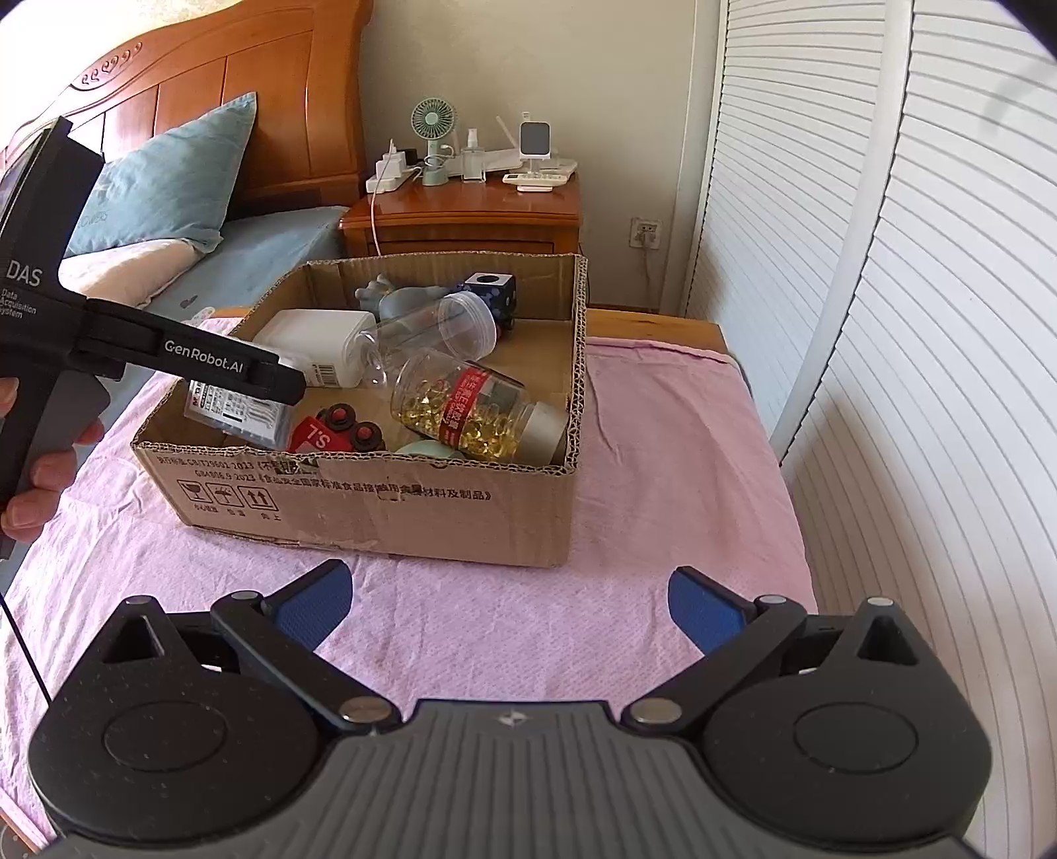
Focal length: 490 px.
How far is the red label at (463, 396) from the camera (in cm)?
26.3
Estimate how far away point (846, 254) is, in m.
0.438
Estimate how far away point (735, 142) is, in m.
0.824
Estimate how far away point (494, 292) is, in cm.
36.0
